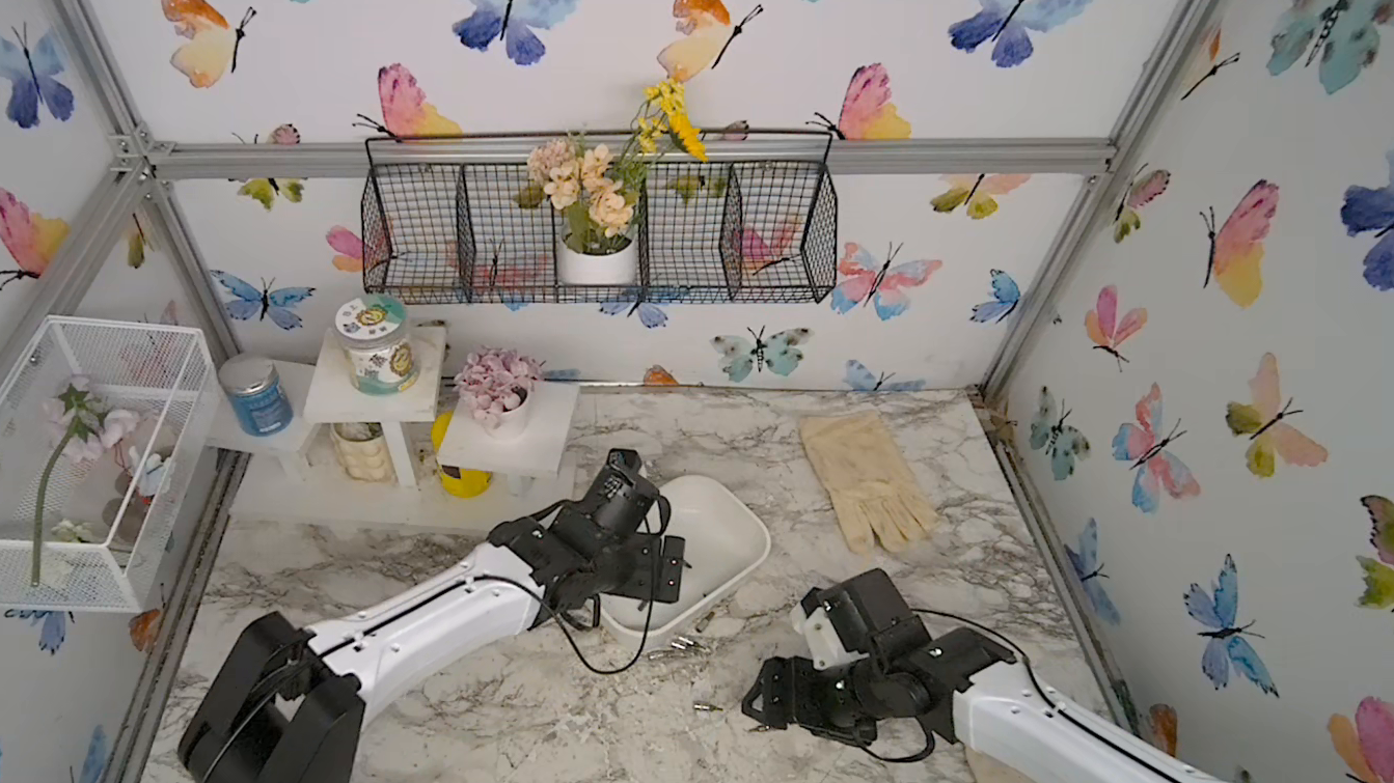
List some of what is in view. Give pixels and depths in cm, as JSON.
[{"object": "white pot pink flowers", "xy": [497, 384], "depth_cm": 88.5}, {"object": "blue can", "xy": [261, 402], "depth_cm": 92.1}, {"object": "cream bubble pot with succulent", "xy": [362, 448], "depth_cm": 105.2}, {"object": "yellow plastic bottle", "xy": [463, 481], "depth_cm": 104.5}, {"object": "beige work glove", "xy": [870, 491], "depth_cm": 110.0}, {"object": "green lidded jar", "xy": [381, 353], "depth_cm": 86.2}]
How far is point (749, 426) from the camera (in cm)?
119.4
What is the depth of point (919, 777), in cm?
86.2
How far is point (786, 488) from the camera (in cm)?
111.6
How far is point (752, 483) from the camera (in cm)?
112.5
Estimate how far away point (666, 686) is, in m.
0.930
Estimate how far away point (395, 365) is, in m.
0.881
